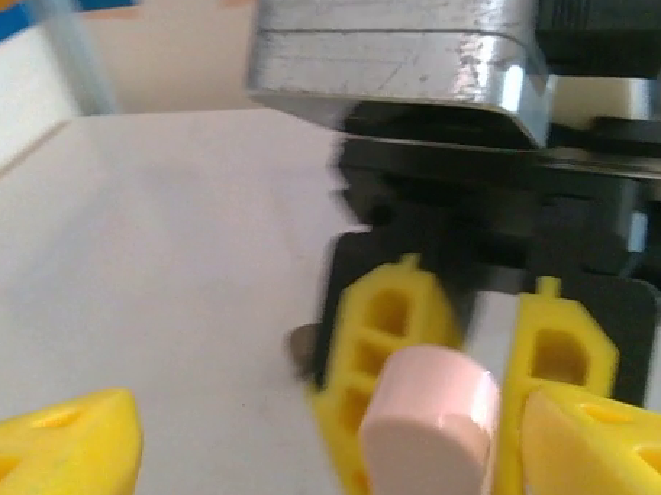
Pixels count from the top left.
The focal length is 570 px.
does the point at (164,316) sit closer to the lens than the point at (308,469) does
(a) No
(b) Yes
a

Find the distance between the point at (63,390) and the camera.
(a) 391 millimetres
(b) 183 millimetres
a

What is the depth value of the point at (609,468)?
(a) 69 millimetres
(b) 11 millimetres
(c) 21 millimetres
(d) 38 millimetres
a

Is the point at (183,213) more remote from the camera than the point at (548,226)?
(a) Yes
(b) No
a

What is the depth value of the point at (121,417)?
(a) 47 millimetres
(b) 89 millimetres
b

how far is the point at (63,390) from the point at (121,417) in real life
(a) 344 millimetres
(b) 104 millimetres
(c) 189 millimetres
a

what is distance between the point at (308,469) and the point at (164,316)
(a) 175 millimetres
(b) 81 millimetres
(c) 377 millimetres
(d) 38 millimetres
a

